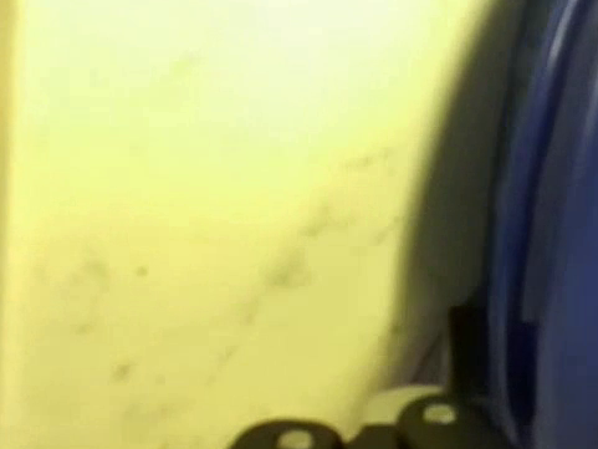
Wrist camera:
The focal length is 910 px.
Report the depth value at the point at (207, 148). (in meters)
about 0.127 meters
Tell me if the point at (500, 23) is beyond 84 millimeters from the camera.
yes
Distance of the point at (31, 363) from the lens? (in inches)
about 4.9 inches
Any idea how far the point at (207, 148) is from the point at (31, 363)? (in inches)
about 1.4 inches
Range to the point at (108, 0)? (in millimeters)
about 113 millimeters
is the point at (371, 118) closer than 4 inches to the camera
no
